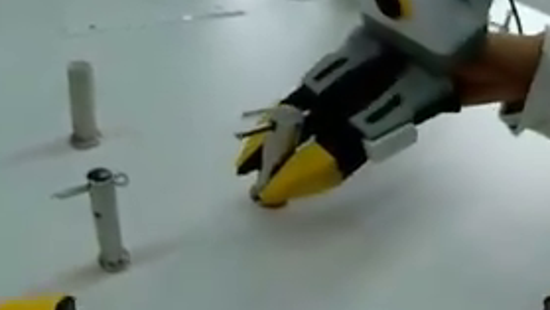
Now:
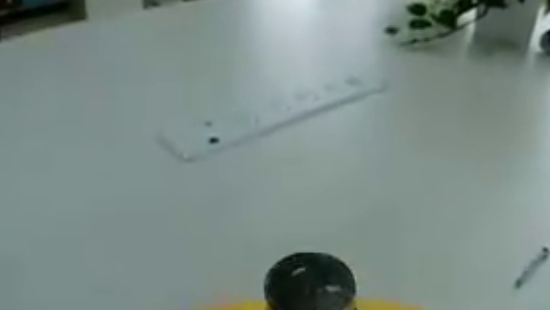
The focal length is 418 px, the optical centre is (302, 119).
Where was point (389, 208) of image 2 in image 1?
[182, 69]
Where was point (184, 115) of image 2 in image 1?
[80, 16]
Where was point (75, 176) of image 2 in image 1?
out of view
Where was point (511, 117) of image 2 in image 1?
[338, 43]
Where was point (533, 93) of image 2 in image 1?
hidden
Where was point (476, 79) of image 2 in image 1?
[328, 20]
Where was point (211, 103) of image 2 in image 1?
[103, 12]
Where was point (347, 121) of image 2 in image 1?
[192, 28]
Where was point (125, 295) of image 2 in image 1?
out of view
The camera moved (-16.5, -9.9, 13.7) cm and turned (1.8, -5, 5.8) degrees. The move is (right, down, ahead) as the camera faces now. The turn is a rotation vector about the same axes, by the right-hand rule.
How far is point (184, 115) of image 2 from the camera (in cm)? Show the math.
Same point in image 1: (80, 16)
Lens distortion: too large to triangulate
Estimated depth ≈ 43.6 cm
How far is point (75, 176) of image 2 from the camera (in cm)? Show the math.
Same point in image 1: out of view, so can't triangulate
Estimated depth ≈ 32.5 cm
